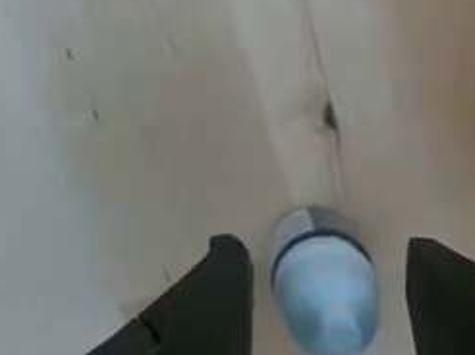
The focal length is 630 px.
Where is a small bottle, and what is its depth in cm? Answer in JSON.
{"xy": [323, 290], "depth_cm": 10.6}
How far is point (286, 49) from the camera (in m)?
0.129
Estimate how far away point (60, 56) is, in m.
0.130
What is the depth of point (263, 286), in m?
0.135
